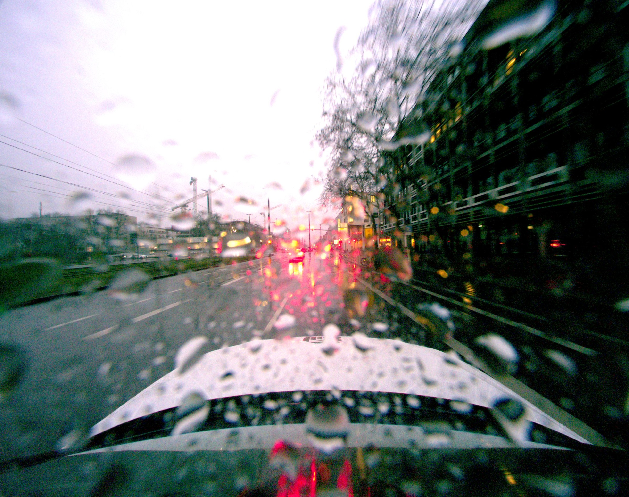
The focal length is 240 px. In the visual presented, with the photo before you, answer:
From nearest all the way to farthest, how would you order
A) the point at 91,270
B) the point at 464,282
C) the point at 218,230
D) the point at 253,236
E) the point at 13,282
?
the point at 464,282
the point at 13,282
the point at 91,270
the point at 218,230
the point at 253,236

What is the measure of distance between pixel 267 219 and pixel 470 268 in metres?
43.1

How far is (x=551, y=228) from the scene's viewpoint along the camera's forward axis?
14593mm

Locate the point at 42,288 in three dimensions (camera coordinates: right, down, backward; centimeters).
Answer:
(-1144, 169, -975)

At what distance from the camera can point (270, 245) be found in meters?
51.0

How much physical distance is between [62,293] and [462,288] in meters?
14.0

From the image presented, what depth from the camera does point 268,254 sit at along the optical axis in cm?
5076

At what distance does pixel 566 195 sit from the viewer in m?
12.6

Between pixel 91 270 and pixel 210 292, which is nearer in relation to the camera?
pixel 210 292

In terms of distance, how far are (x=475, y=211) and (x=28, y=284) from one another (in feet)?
91.9

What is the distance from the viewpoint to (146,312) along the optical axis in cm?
580

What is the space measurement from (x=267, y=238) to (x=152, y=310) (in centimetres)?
4549

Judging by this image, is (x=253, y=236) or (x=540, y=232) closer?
(x=540, y=232)

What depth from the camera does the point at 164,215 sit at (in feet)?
51.3

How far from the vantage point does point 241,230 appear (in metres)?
35.3

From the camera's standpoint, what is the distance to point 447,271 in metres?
12.9

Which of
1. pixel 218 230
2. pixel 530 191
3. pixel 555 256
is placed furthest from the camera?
pixel 218 230

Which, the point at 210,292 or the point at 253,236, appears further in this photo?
the point at 253,236

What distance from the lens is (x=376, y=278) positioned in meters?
19.6

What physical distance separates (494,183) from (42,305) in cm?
2464

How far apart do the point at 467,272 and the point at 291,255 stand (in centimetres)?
2032

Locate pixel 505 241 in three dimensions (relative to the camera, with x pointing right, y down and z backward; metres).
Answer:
(17.80, -0.51, -22.46)

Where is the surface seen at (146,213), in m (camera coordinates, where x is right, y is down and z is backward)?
(-11.12, -2.15, -15.18)
